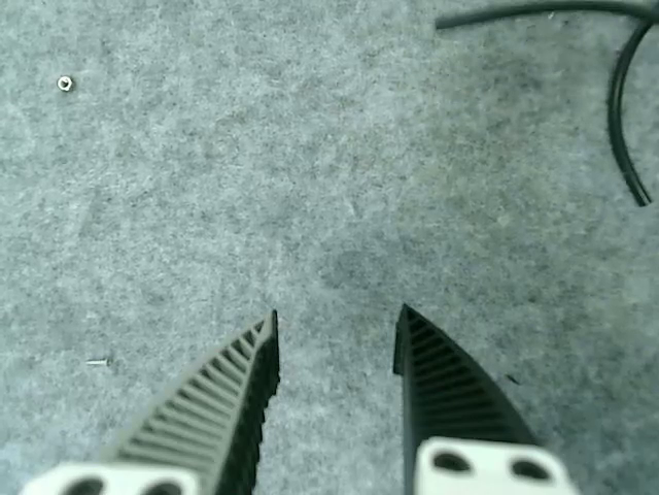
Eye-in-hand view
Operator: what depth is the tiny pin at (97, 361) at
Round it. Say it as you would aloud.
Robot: seventeen centimetres
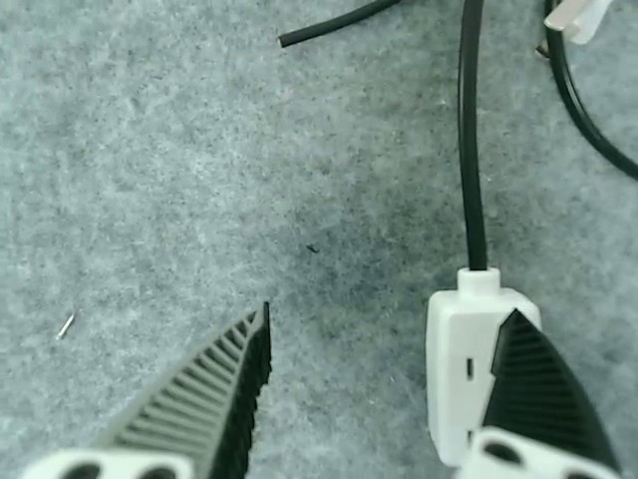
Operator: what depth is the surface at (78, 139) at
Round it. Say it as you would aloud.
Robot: fifteen centimetres
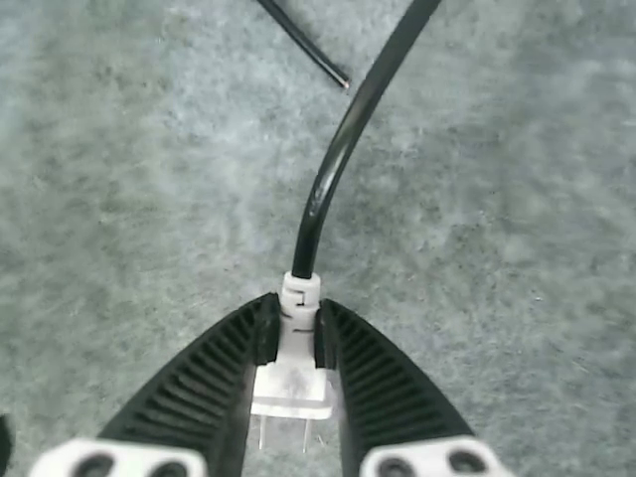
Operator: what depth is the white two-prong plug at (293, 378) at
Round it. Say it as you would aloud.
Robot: twelve centimetres
